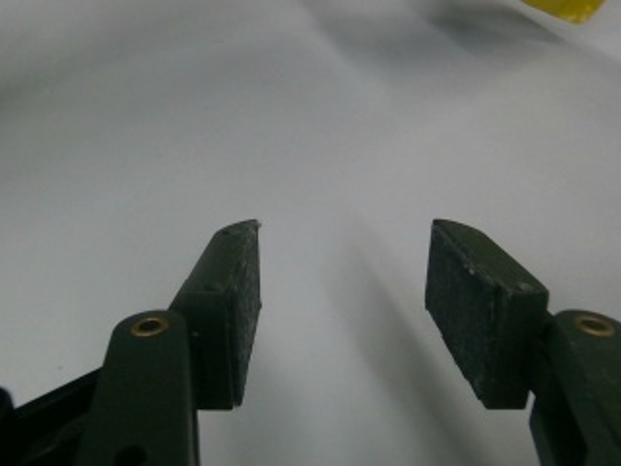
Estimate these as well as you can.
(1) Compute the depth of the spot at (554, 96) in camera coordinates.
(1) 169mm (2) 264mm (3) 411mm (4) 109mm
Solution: (1) 169mm
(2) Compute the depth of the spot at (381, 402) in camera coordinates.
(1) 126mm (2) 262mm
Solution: (1) 126mm
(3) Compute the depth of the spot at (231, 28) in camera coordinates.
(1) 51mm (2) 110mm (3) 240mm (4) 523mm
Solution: (3) 240mm
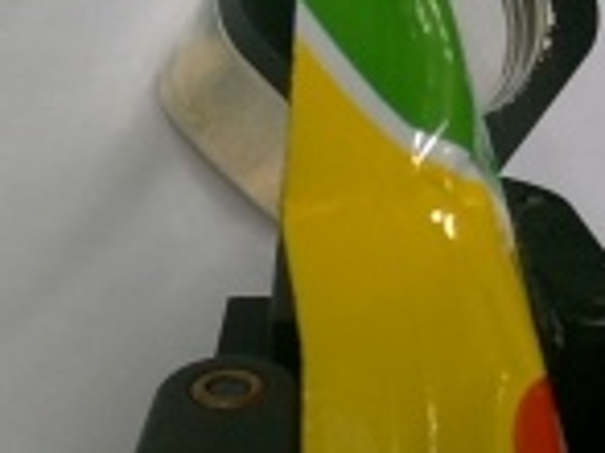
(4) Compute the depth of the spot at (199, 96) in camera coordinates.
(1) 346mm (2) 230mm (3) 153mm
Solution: (2) 230mm
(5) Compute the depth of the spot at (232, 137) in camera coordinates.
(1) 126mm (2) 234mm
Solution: (2) 234mm
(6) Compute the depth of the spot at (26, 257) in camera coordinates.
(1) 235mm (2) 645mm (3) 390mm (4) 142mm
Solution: (1) 235mm
